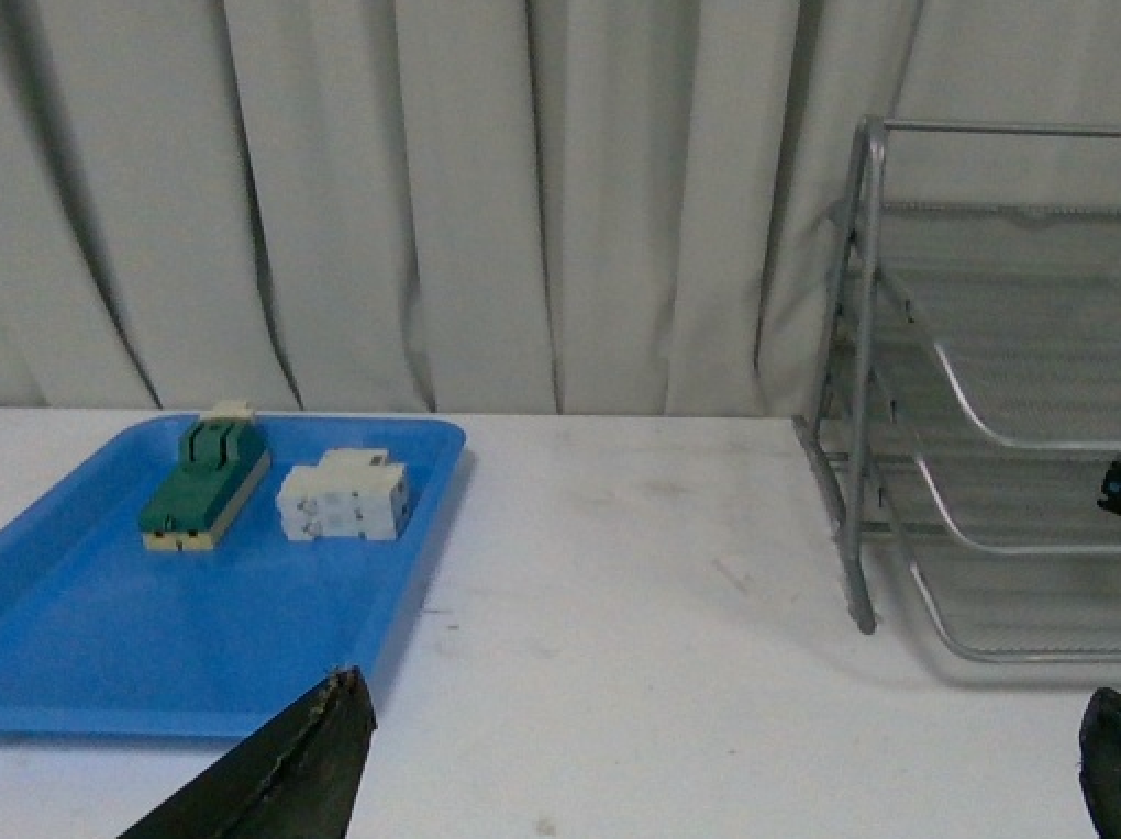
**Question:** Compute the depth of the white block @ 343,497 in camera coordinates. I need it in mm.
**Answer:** Approximately 583 mm.

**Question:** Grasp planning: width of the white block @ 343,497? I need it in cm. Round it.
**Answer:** Something like 8 cm.

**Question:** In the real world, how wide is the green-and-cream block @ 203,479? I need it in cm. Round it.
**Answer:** I'd estimate 5 cm.

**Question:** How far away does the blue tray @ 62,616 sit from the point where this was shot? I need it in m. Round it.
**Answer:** Roughly 0.53 m from the viewpoint.

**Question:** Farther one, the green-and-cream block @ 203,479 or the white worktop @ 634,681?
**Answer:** The green-and-cream block, it's more distant.

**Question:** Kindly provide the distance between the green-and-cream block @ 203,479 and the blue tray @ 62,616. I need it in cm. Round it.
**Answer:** I'd say 12 cm.

